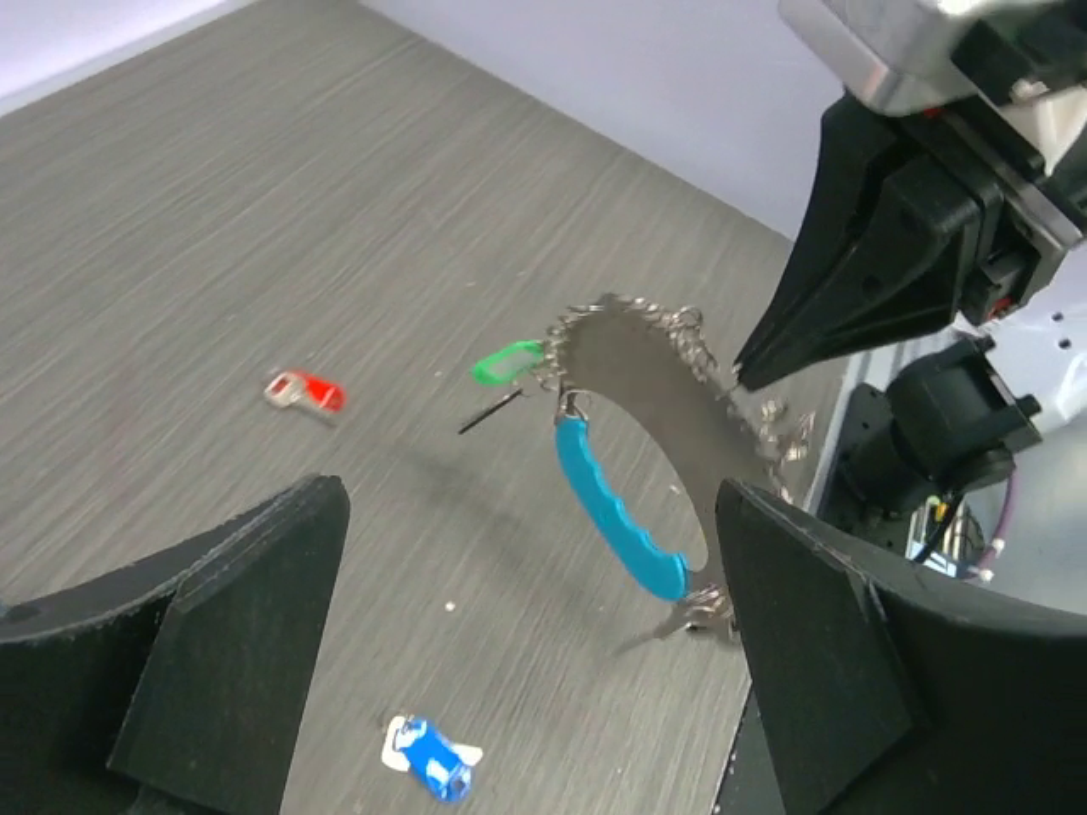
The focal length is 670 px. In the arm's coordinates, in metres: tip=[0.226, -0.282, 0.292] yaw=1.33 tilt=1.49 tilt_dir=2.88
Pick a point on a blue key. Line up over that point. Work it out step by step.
Blue key: at (432, 756)
Where the gripper would land: (425, 718)
Offset right in the image ≈ 0.005 m
Offset up in the image ≈ -0.018 m
Image right, in the arm's axes = (cos(yaw), sin(yaw)) = (cos(1.33), sin(1.33)) = (0.238, 0.971)
Image up, in the arm's axes = (-sin(yaw), cos(yaw)) = (-0.971, 0.238)
Move = offset right × image right + offset up × image up = 0.005 × (0.238, 0.971) + (-0.018) × (-0.971, 0.238) = (0.019, 0.001) m
New position = tip + move = (0.226, -0.282) + (0.019, 0.001) = (0.245, -0.281) m
Length of the move = √(0.019² + 0.001²) = 0.019 m
Already lined up (within 0.02 m)? 0.019 < 0.02, so yes
